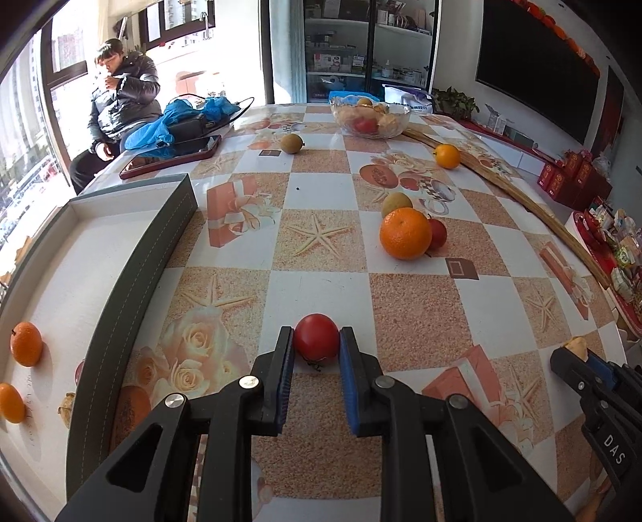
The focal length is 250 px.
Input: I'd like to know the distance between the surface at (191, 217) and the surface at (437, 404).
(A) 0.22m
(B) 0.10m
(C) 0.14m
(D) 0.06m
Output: (A)
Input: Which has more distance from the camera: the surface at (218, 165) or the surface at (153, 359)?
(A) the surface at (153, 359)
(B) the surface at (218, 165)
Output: (B)
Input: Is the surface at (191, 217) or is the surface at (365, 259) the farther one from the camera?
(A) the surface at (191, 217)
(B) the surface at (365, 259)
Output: (A)
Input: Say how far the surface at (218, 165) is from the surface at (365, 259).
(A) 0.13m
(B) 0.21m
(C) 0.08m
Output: (B)
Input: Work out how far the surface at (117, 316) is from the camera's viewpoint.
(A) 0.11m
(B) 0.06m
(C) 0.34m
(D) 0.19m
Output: (A)
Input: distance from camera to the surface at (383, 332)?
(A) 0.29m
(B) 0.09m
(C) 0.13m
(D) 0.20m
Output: (C)
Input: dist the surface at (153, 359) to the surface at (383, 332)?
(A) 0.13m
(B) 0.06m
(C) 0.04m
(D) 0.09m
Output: (A)
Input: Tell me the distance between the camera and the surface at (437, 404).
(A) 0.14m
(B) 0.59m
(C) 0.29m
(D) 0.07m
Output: (D)
